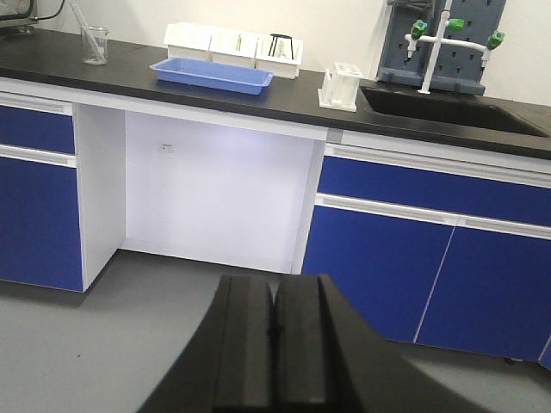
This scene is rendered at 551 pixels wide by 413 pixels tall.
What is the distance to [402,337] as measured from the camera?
1322mm

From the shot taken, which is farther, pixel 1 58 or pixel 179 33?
pixel 179 33

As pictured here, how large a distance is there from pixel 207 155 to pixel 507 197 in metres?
0.946

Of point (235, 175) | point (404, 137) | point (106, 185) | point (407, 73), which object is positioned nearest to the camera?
point (404, 137)

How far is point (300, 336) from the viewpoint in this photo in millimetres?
89

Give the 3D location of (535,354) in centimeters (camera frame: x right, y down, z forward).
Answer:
(79.9, 49.4, 132.9)

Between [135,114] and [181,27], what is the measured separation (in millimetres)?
380

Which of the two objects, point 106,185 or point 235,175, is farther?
point 235,175

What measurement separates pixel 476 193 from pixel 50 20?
1.702m

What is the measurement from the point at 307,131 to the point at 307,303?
1.006 m

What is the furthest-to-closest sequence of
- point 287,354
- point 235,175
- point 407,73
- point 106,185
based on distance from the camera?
point 407,73, point 235,175, point 106,185, point 287,354

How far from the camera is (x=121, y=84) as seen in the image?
1.072 meters

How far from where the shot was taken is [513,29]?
1.627 m

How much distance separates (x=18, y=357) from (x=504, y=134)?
1.459 m

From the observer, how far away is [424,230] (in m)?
1.179

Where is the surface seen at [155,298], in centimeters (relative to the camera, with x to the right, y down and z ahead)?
(-41.8, 36.3, 149.1)

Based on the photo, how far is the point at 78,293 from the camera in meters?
1.464

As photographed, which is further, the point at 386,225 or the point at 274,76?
the point at 274,76

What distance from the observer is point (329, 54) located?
170.3 centimetres

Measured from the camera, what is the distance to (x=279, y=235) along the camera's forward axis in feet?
5.348

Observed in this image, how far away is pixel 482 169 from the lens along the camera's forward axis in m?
1.104

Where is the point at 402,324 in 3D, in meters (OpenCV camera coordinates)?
(0.384, 0.395, 1.305)

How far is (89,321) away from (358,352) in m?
1.462
